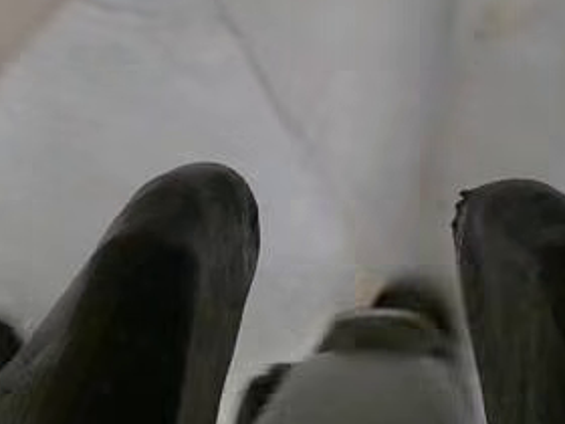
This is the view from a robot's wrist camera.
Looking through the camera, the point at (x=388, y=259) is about 25.3 in away.
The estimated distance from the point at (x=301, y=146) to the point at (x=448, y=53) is 5.4 in.
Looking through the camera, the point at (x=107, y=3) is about 26.0 in away.
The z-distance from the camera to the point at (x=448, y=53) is 25.0 in.
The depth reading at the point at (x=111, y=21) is 26.0 in.
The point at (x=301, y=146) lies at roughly 25.5 in from the camera.
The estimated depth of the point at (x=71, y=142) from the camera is 26.3 in.
